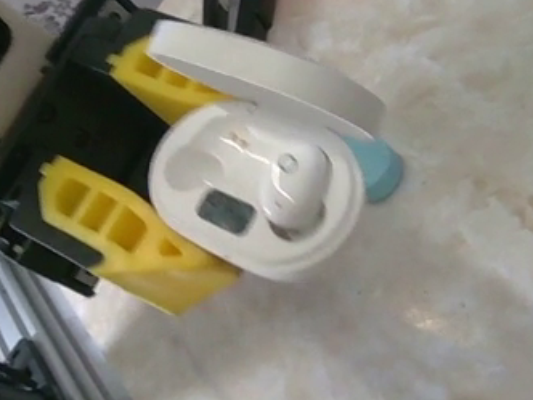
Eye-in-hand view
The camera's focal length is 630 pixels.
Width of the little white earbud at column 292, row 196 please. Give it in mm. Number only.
14
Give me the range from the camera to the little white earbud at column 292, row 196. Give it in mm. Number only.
148
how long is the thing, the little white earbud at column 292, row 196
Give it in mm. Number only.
21
